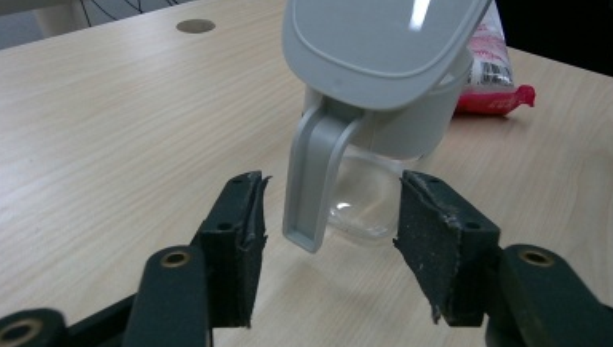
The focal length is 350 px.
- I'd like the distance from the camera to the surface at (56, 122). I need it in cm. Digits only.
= 27.9
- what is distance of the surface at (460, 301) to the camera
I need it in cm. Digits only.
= 7.6
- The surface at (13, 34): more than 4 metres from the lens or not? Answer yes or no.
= No.
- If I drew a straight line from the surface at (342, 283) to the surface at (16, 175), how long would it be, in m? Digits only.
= 0.230
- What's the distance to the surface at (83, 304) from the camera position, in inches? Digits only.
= 6.8
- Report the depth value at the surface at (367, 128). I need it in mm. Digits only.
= 158
